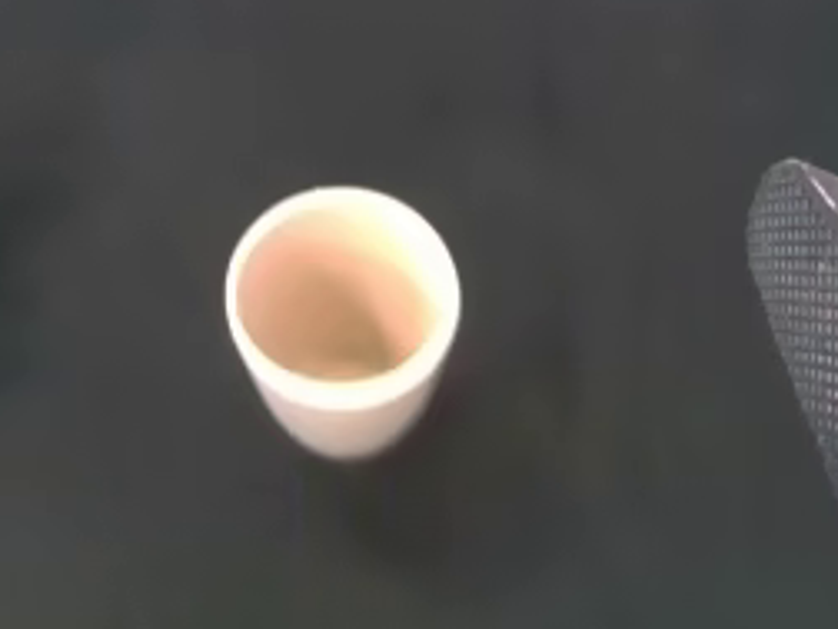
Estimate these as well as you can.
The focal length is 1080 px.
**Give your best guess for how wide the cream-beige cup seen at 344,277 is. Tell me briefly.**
Maybe 3.3 inches.

